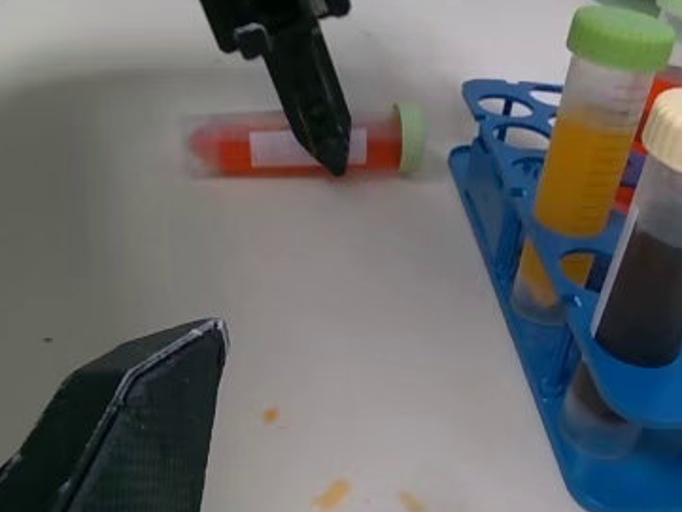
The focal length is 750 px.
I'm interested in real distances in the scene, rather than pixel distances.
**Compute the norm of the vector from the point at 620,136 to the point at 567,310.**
That's roughly 0.065 m.

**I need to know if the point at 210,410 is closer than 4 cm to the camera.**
nope

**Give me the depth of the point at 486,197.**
0.333 m or so.

